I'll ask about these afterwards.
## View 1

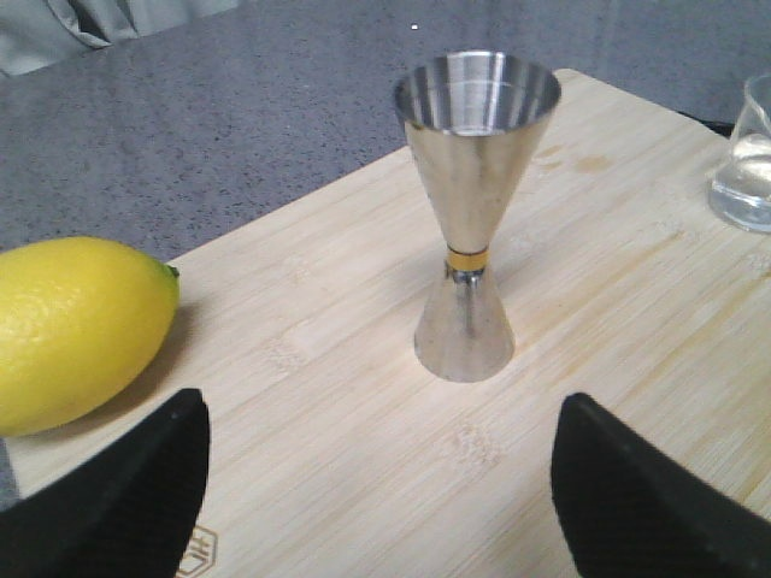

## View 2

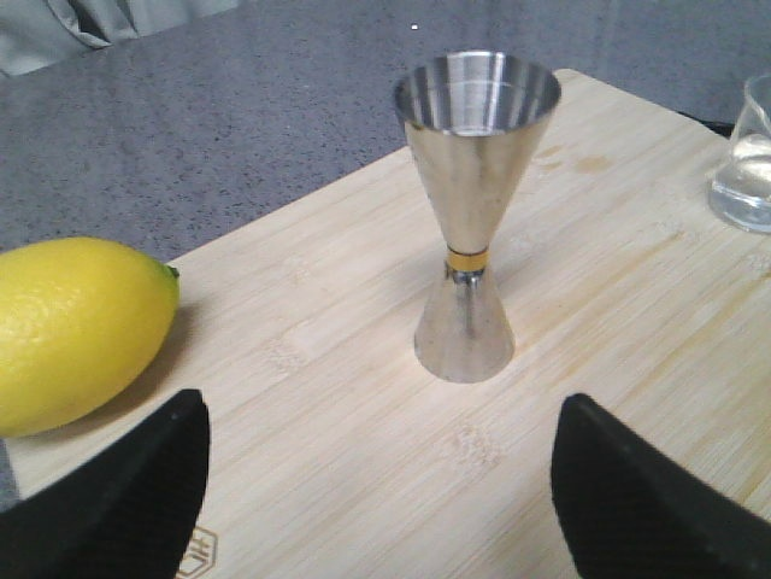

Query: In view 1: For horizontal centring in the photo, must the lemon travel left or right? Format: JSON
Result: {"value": "right"}
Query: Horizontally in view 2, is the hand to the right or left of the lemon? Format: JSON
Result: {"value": "right"}
